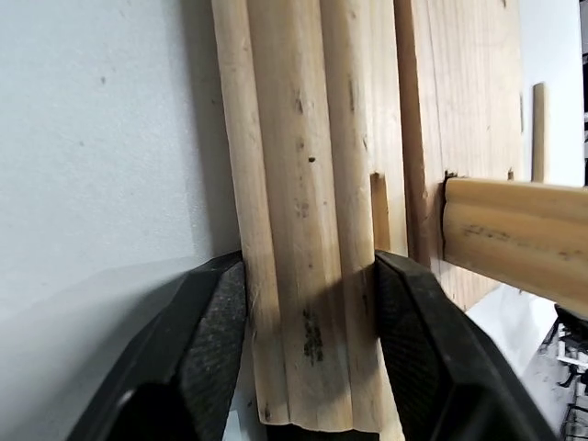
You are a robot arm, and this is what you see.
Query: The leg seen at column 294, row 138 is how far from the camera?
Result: Approximately 8.0 centimeters.
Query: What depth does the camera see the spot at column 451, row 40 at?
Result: 11.9 centimeters, roughly.
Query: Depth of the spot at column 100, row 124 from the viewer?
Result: About 7.1 centimeters from the camera.
